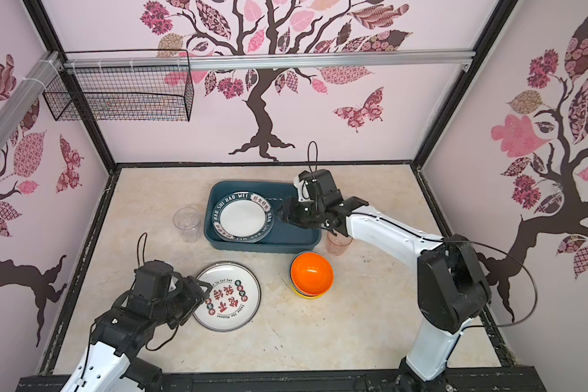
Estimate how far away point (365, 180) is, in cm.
118.4
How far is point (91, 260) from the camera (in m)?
0.996
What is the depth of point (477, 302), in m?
0.498
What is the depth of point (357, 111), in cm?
113.1
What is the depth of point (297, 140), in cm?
122.7
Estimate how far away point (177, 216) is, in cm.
99.2
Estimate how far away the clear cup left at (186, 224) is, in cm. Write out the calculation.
Edges: (186, 206), (186, 241)
Actual size: about 11.2 cm
Size in pixels = 241 - 206 = 35 px
Focal length: about 320 px
Depth = focal length * actual size / size in pixels = 320 * 11.2 / 35 = 102.4 cm
